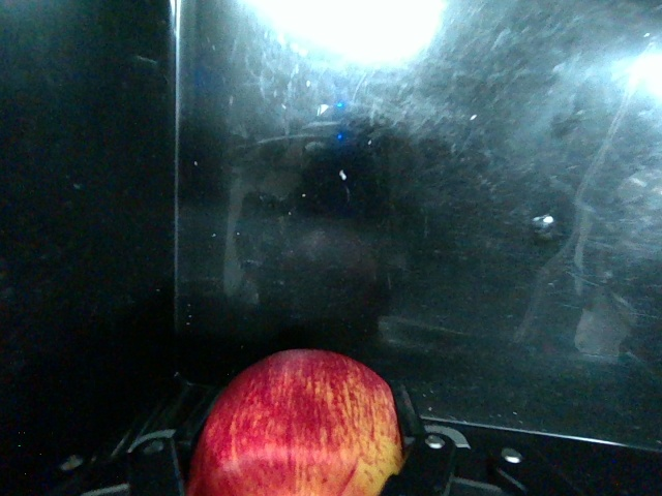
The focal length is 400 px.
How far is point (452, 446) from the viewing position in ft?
0.370

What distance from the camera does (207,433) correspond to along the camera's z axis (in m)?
0.119

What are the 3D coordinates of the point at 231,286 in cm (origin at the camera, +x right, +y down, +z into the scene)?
(-4.6, 1.5, 17.8)

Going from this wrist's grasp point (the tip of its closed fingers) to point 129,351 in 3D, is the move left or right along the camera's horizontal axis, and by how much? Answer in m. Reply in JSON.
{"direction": "left", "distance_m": 0.069}

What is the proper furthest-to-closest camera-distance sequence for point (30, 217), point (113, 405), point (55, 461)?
point (113, 405)
point (55, 461)
point (30, 217)

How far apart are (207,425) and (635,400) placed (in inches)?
8.21

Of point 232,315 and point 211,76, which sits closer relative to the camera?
point 211,76

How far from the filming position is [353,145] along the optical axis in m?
0.153

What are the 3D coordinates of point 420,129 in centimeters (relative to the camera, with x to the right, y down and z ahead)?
(3.2, -4.6, 15.0)

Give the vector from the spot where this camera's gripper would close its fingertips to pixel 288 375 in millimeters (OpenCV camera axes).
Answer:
(-5, -22, -35)

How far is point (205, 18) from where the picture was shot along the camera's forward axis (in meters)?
0.140

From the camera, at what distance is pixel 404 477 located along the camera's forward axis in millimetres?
91

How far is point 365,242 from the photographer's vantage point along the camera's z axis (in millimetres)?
168

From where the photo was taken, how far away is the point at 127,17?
0.124m

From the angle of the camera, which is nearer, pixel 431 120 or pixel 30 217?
pixel 30 217

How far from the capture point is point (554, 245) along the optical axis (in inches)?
6.50

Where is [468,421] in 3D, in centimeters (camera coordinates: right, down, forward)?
(6.9, 8.7, 20.5)

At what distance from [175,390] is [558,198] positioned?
18.7 centimetres

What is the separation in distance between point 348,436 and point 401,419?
0.025m

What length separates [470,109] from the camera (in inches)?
5.76

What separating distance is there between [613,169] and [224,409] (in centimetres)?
16.5

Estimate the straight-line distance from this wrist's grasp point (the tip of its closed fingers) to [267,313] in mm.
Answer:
44

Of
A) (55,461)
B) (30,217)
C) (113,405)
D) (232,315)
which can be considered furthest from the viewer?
(232,315)

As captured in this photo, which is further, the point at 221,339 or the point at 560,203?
the point at 221,339

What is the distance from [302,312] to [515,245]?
9.6 cm

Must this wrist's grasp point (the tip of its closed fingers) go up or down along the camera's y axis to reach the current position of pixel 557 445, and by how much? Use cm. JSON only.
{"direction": "down", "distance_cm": 3.6}

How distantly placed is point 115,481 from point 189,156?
0.111 metres
